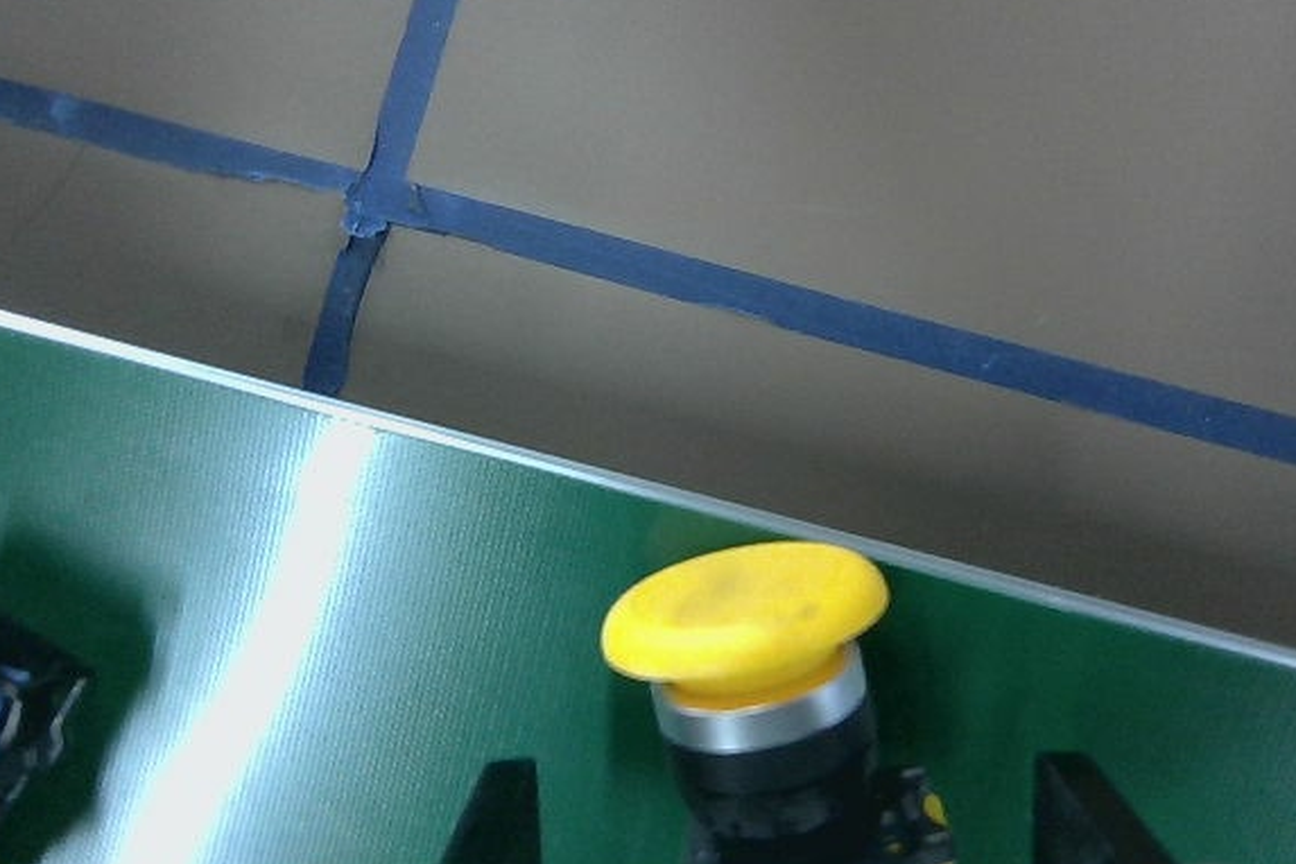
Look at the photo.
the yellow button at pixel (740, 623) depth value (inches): 5.8
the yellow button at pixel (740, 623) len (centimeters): 4.3
